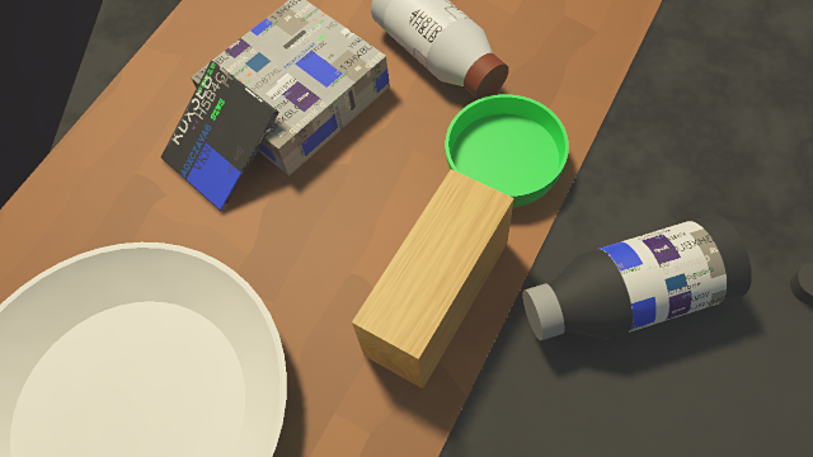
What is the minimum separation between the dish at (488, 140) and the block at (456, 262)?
about 1.4 centimeters

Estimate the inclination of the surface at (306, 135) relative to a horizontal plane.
about 89°

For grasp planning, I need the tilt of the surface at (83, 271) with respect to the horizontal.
about 46°

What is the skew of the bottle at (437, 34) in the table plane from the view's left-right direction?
about 51°

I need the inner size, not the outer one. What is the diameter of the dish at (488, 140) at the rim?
about 7.5 centimeters

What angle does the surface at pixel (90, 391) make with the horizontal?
about 0°

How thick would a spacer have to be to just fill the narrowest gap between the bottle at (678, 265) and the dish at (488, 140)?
about 5.2 centimeters

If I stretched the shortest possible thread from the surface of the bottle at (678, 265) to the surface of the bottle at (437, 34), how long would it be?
about 13.6 centimeters

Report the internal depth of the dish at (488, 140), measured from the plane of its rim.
about 1.6 centimeters

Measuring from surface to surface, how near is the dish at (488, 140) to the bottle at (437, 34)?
about 0.4 centimeters

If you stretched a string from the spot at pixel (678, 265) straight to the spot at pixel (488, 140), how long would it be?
about 15.7 centimeters

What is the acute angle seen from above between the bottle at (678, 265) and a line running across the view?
about 17°

